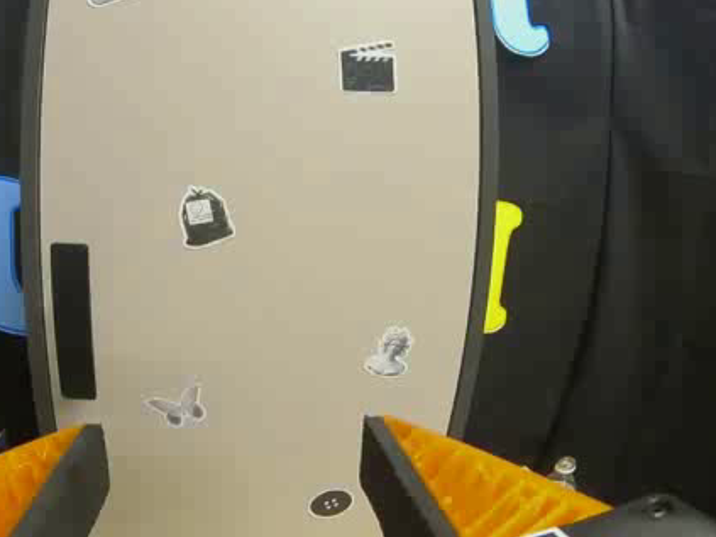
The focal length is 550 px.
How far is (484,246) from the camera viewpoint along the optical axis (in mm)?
487

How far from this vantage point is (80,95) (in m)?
0.383

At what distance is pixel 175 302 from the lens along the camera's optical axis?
17.43 inches

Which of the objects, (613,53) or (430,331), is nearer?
(430,331)

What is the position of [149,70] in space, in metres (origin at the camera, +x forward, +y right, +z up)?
(0.392, -0.162, 0.180)

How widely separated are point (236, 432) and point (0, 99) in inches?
26.76

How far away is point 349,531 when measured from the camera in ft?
1.767

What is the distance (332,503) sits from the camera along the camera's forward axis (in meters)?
0.525

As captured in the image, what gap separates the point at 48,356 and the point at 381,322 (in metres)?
0.297

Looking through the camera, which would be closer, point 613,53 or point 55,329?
point 55,329

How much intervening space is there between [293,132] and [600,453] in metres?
1.150

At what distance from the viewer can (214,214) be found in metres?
0.433

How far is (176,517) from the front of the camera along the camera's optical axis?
0.494 m

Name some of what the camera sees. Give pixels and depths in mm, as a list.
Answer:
- dark handle (71, 321): 425 mm

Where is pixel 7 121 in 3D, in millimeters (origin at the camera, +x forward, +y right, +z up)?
(706, -537, 253)

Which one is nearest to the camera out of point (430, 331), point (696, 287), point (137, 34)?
point (137, 34)

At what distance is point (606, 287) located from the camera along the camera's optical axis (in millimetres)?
1177

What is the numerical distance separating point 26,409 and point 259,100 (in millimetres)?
766
